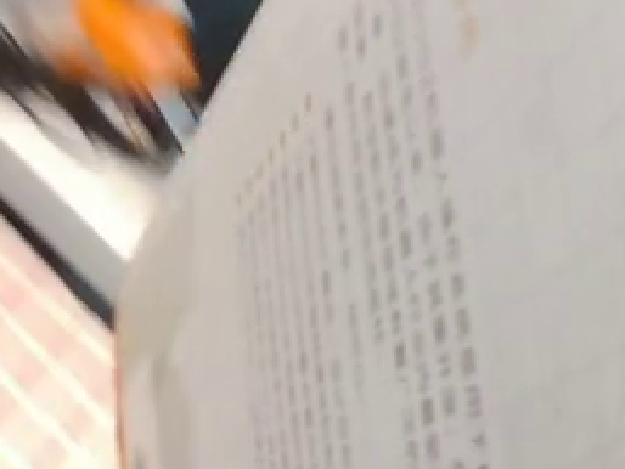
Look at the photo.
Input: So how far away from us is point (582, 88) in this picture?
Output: About 112 mm from the camera.
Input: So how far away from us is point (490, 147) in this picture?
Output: About 126 mm from the camera.
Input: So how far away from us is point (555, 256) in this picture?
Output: About 116 mm from the camera.
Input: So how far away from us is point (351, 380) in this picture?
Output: About 153 mm from the camera.
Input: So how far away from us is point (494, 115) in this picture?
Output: About 125 mm from the camera.
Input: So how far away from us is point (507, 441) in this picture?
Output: About 123 mm from the camera.
